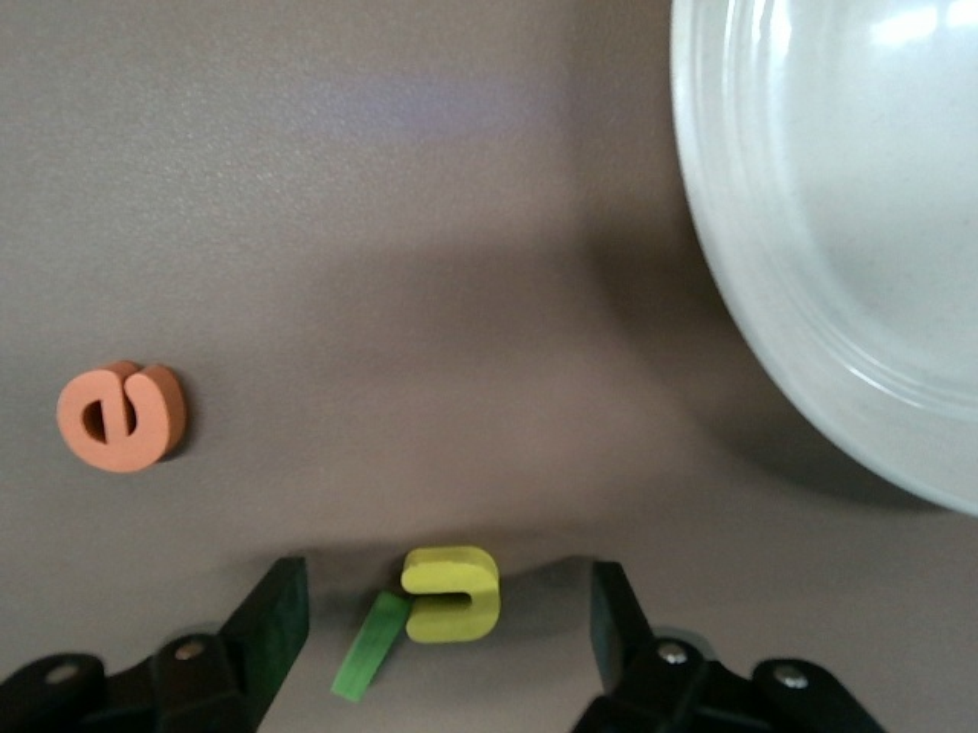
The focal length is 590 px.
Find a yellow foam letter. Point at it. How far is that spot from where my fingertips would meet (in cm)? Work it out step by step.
Where the fingertips would meet: at (453, 584), depth ≈ 16.4 cm
Yellow foam letter: at (453, 579), depth ≈ 14.5 cm
Forward = object depth - fingertip depth = 14.5 - 16.4 = -1.9 cm
Right of the fingertips ≈ 0.1 cm
Down from the fingertips ≈ -0.8 cm
Total distance = √(forward² + right² + down²) = √((-1.9)² + 0.1² + (-0.8)²) = 2.1 cm
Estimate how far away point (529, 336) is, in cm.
13.8
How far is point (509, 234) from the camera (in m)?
0.132
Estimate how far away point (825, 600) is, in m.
0.155
